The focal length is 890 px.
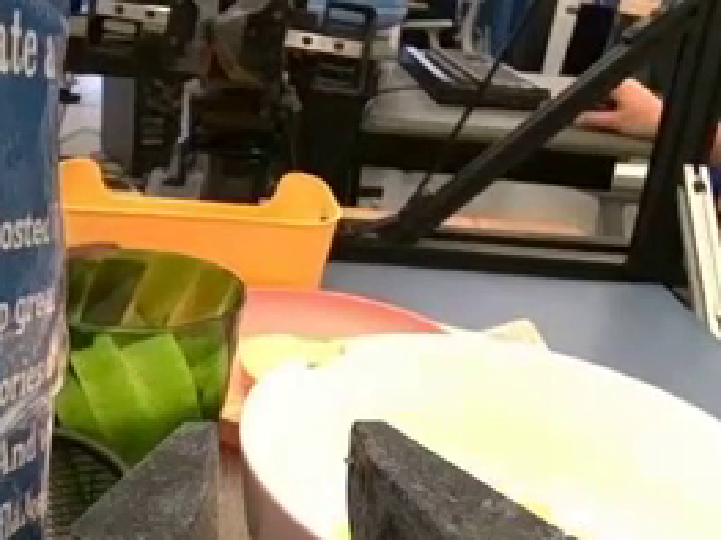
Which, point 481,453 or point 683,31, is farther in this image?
point 683,31

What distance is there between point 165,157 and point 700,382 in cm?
44.7

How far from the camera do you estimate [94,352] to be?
32.6 cm

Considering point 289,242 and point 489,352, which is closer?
point 489,352

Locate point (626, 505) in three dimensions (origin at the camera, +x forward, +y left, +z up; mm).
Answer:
(354, -99, -90)

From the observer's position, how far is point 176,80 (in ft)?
2.275

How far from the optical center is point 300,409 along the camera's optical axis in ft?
1.151

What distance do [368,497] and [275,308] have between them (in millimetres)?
477

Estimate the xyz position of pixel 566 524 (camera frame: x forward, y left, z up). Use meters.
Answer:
(0.365, -0.080, -0.102)

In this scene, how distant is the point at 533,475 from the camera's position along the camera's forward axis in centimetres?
38.8

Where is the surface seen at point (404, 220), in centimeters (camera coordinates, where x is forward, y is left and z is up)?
(79.7, -3.4, 4.2)

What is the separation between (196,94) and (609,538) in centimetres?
48.0

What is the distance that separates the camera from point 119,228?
55.5 centimetres

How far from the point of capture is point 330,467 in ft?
1.160

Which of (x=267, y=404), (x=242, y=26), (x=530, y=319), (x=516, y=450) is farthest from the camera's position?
(x=530, y=319)

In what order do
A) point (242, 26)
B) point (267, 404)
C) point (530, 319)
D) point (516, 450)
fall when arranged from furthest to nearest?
1. point (530, 319)
2. point (242, 26)
3. point (516, 450)
4. point (267, 404)

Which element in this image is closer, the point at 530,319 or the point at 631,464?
the point at 631,464

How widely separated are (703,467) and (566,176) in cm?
76.2

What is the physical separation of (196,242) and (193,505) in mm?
498

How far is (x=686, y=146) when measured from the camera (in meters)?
0.771

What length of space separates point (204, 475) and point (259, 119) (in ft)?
2.114

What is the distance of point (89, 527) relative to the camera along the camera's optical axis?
0.074m

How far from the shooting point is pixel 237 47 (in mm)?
572
